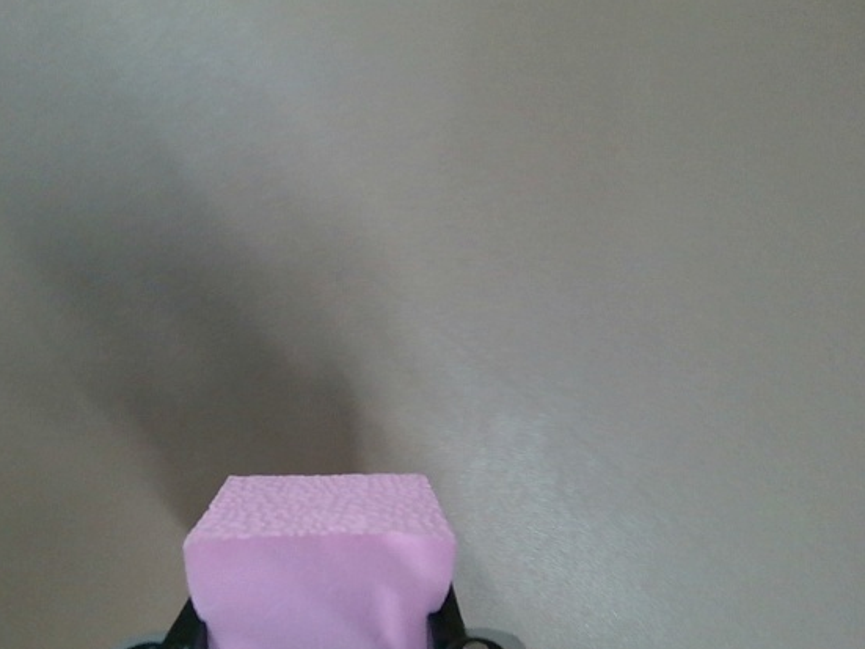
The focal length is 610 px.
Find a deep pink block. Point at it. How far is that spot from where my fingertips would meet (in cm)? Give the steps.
Where the fingertips would meet: pixel (326, 594), depth ≈ 16.4 cm
Deep pink block: pixel (319, 574), depth ≈ 13.1 cm
Forward = object depth - fingertip depth = 13.1 - 16.4 = -3.3 cm
Right of the fingertips ≈ 0.1 cm
Down from the fingertips ≈ -1.7 cm
Distance = √(forward² + right² + down²) = √((-3.3)² + 0.1² + (-1.7)²) = 3.7 cm
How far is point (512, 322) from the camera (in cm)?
23.8
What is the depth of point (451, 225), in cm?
23.7
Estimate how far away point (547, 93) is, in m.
0.236
